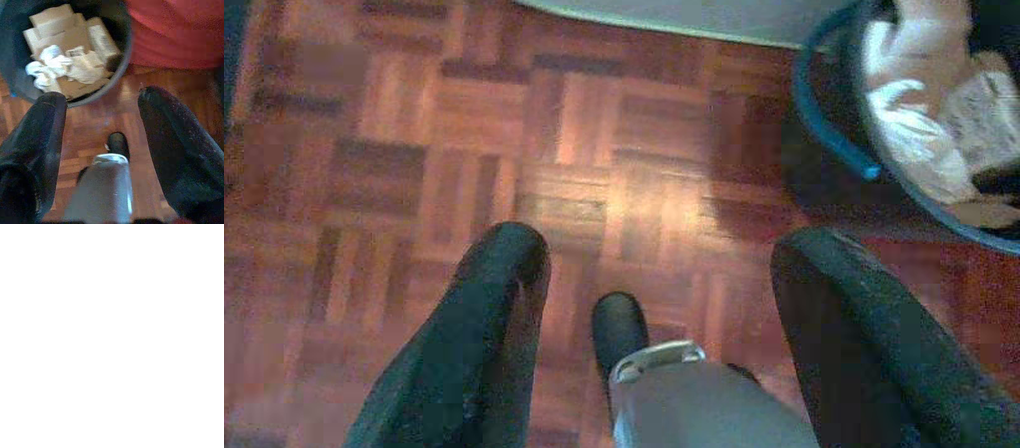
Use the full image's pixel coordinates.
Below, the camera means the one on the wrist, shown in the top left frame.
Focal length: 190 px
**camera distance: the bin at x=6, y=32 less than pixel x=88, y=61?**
yes

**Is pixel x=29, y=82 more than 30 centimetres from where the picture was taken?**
yes

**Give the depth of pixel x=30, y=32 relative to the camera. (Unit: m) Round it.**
0.46 metres

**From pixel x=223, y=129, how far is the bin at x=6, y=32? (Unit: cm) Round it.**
69 centimetres

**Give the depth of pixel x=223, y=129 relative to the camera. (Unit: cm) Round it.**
64 centimetres

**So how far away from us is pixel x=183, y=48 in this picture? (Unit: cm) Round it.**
50 centimetres

